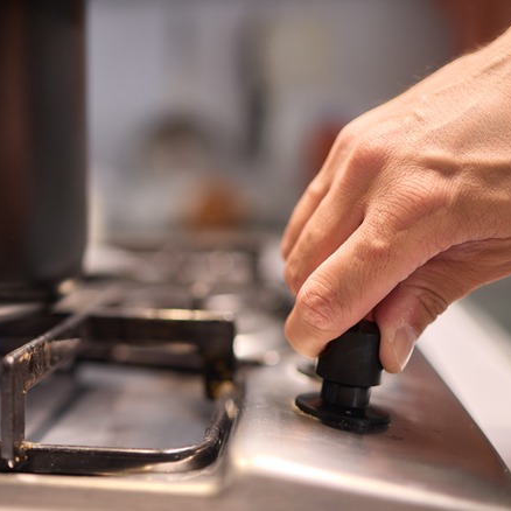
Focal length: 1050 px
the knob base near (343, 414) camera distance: 0.416 metres.
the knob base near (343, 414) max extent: 0.038 metres.
